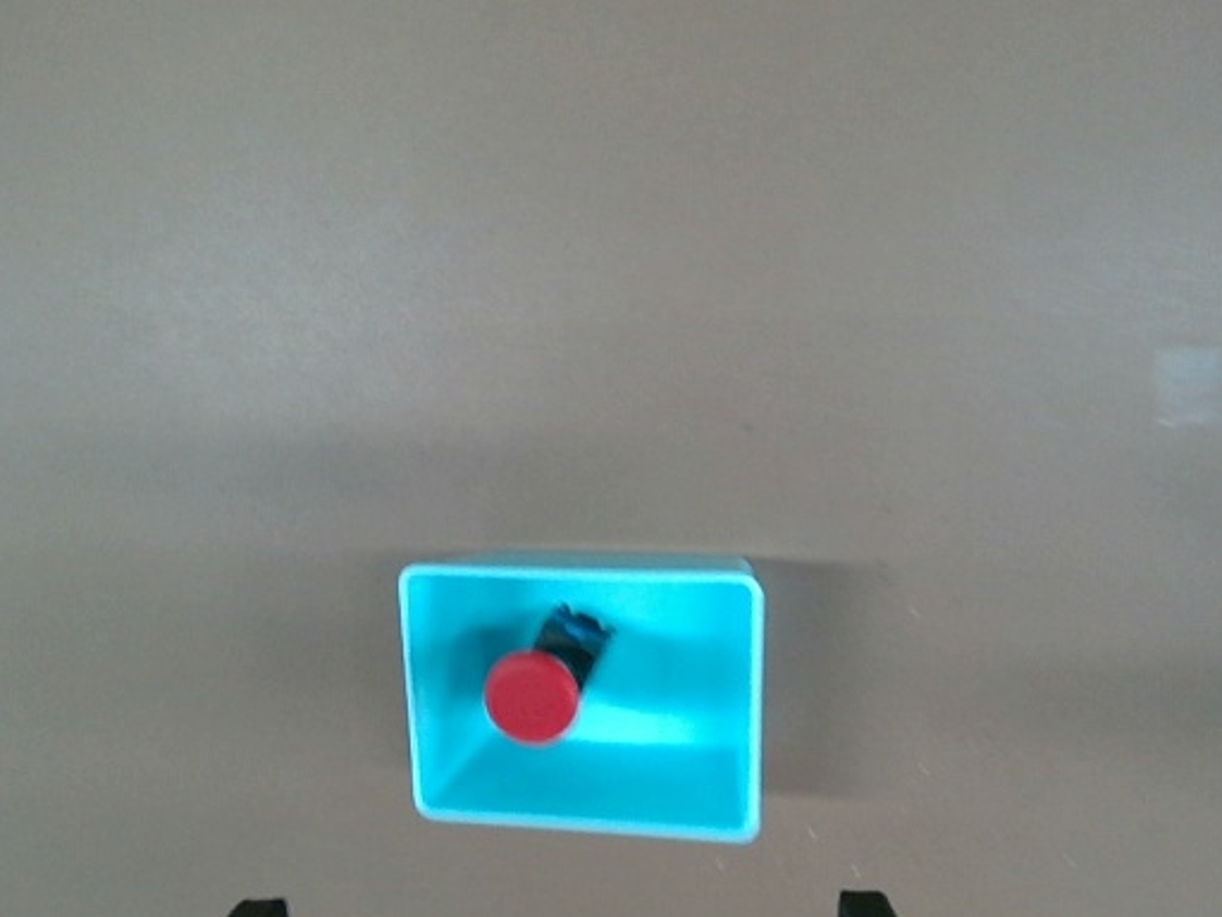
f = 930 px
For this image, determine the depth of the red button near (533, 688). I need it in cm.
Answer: I'd say 36.0 cm.
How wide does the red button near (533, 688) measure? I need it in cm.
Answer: Something like 3.7 cm.
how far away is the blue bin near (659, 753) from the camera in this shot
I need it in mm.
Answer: Maybe 430 mm.
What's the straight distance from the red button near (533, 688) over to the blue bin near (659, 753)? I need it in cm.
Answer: About 9.5 cm.
